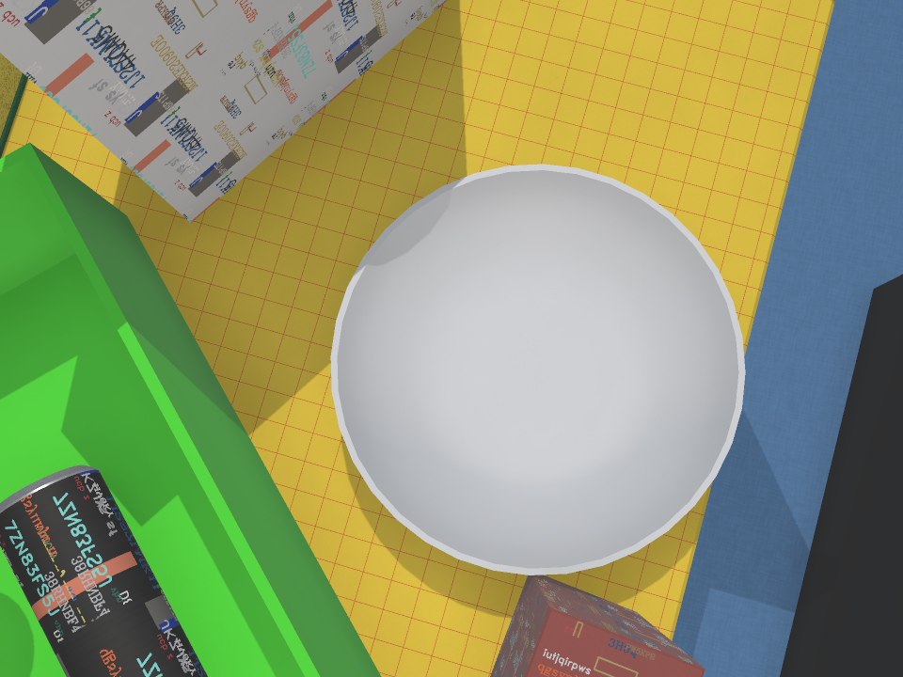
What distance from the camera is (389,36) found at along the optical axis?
1.795 feet

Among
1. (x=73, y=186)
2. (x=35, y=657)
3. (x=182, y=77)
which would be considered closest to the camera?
(x=182, y=77)

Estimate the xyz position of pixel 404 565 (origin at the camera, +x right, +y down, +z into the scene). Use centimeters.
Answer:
(-2.3, 11.0, 52.7)

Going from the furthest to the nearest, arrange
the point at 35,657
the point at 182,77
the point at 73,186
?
the point at 35,657, the point at 73,186, the point at 182,77

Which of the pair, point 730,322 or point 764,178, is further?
point 764,178

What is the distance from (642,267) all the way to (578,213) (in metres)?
0.04

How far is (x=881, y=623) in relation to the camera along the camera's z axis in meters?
1.11

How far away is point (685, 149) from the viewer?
0.55m

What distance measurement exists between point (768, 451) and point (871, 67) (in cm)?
55.2

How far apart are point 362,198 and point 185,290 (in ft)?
0.33

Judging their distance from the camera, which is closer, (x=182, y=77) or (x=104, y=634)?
(x=182, y=77)

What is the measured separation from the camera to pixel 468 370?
0.54 metres

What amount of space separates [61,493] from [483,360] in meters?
0.20

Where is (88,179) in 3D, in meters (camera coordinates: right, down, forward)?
(-0.187, -0.082, 0.559)

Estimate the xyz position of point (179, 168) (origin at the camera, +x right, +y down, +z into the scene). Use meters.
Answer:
(-0.123, -0.077, 0.492)

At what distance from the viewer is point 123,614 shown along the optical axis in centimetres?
47.7

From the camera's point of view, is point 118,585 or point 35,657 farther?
point 35,657

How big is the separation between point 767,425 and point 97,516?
3.635 feet

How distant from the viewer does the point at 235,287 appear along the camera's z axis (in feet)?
1.80

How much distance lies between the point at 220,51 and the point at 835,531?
1.12 metres

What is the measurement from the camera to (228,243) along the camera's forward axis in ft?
1.81

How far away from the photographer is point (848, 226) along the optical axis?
146.8 cm

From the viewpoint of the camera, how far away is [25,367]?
0.54m
